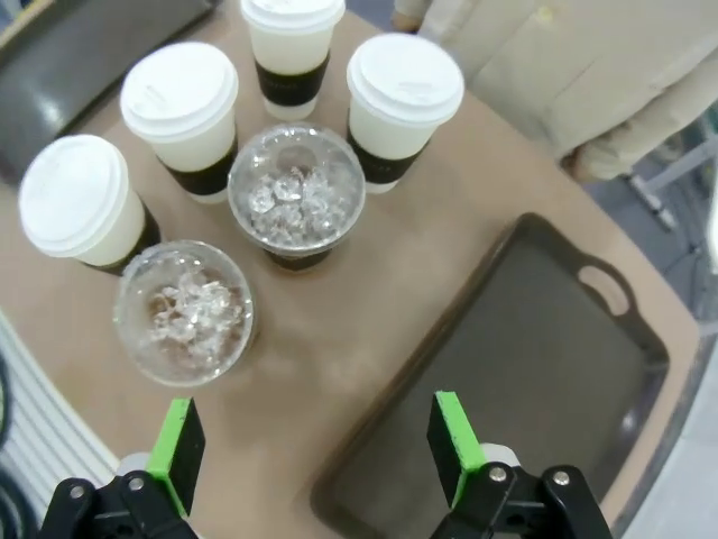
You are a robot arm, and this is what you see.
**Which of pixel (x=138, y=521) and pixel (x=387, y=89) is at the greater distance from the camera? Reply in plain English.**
The more distant is pixel (x=387, y=89).

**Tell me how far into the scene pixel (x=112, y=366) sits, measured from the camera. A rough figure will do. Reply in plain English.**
The depth is 351mm.

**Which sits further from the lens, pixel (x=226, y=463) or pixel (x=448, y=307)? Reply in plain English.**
I'd go with pixel (x=448, y=307).

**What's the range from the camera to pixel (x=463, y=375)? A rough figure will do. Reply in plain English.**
Maybe 395mm.

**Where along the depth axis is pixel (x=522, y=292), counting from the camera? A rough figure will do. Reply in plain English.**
The camera is 424mm from pixel (x=522, y=292).

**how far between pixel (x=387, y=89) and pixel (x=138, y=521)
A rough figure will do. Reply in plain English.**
Best guess: 279mm.

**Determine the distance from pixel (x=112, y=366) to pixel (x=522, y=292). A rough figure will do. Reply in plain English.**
I get 439mm.

